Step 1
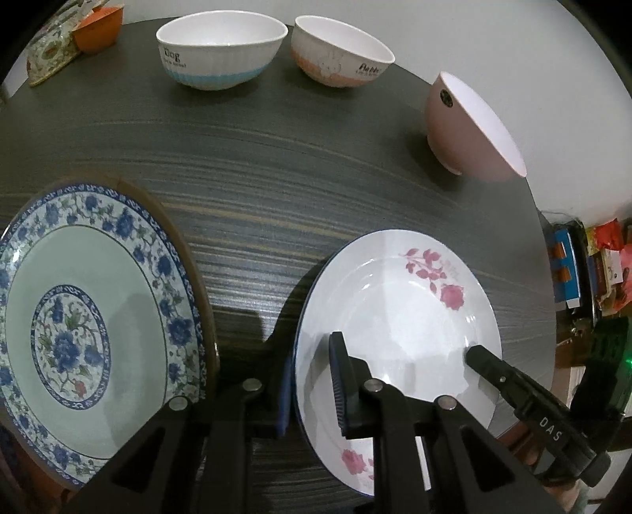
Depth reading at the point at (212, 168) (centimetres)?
approx. 14.6 cm
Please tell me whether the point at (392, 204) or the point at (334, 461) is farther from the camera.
the point at (392, 204)
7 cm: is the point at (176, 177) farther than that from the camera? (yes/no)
yes
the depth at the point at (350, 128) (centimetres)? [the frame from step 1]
approx. 20.2 cm
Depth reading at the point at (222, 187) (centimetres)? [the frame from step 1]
approx. 14.5 cm
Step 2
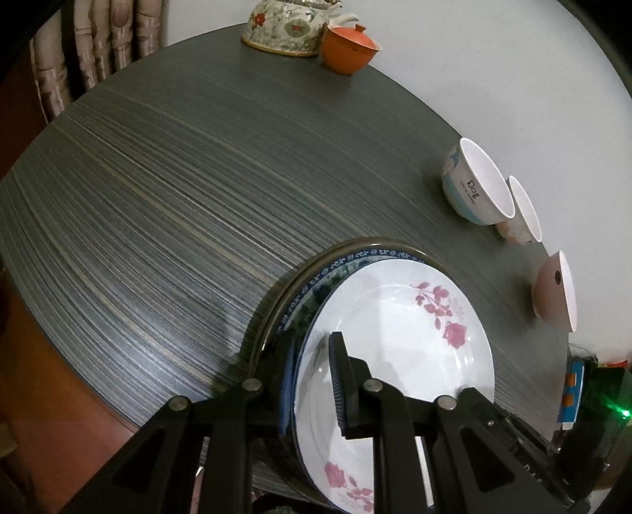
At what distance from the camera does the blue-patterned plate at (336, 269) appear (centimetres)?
approx. 14.2 cm
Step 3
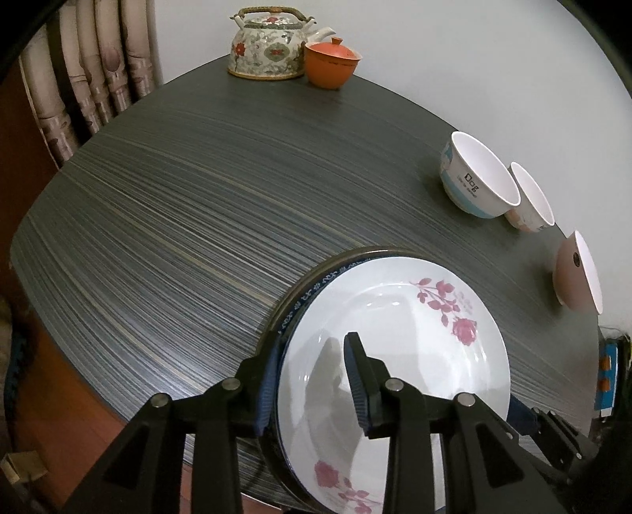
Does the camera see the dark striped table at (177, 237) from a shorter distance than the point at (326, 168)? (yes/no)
yes
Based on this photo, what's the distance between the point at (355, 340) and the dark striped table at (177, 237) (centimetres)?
approx. 14.6 cm
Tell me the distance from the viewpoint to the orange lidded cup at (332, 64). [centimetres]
approx. 25.1 cm
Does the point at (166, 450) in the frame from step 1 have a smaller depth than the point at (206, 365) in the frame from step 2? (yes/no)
yes
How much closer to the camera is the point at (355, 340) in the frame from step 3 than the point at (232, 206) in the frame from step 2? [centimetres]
5.3 cm
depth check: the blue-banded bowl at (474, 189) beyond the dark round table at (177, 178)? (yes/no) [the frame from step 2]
yes
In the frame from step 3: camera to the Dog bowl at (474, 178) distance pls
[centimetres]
approx. 18.9 cm
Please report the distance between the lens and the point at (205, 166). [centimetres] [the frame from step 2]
approx. 16.2 cm
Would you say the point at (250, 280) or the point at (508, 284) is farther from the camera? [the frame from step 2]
the point at (508, 284)
